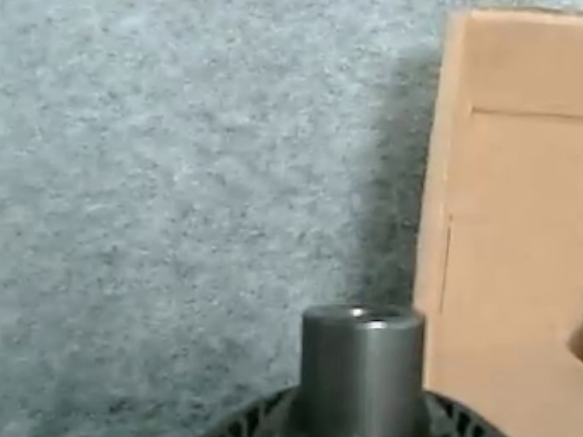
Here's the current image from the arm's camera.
Prompt: Is the spot at pixel [28, 267] in excess of 0.36 metres from the lens?
Response: no

Prompt: Checking: how far is the spot at pixel [330, 393] from my camera right now? Report lengths in m.
Response: about 0.112 metres

Prompt: Is the dark sleeve at [364, 366] nearer the camera than the spot at pixel [381, 45], or is it the reverse?
Response: the dark sleeve at [364, 366]

